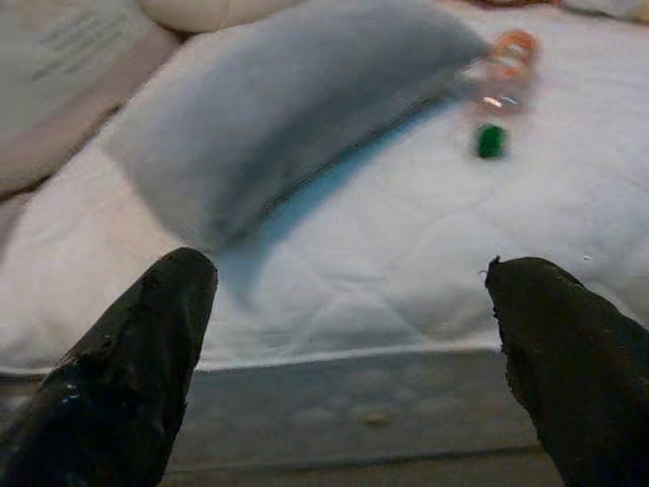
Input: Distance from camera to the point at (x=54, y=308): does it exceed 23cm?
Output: Yep.
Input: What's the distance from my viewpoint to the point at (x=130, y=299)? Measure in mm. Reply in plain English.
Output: Along the camera's viewing axis, the point at (x=130, y=299) is 73mm out.
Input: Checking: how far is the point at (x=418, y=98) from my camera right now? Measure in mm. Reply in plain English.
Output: From the lens, the point at (x=418, y=98) is about 456mm away.
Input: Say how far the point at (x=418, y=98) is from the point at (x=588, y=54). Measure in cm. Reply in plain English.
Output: The actual distance between the point at (x=418, y=98) and the point at (x=588, y=54) is close to 26.0cm.
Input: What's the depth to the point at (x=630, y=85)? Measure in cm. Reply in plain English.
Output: The camera is separated from the point at (x=630, y=85) by 44.9cm.
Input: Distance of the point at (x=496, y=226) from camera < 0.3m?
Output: Nope.
